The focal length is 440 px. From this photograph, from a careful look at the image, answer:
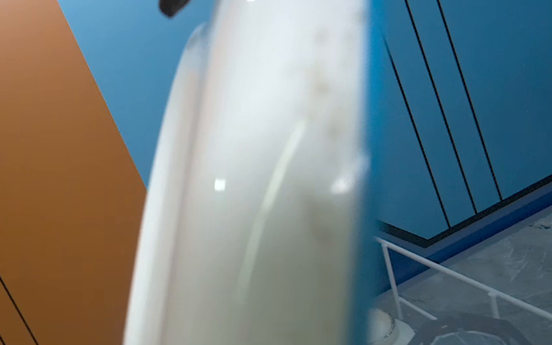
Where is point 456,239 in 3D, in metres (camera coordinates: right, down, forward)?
(0.216, 0.081, 0.647)

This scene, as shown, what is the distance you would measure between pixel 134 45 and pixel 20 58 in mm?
127

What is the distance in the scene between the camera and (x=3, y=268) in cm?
45.8

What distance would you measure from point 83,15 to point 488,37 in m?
0.476

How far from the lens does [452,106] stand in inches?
24.35

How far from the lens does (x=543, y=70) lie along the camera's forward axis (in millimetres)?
649

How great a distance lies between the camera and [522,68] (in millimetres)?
639

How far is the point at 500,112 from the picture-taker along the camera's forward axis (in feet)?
2.100

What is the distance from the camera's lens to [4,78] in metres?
0.429

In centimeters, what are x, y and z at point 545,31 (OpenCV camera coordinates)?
(30.4, -15.6, 64.0)

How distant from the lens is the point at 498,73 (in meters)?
0.630

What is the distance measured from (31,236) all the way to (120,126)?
16.1cm

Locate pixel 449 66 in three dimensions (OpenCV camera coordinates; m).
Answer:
(0.194, -0.117, 0.608)

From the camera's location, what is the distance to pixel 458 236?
64.7cm

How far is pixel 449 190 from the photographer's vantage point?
2.090 feet

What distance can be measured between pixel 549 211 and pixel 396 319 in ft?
1.054
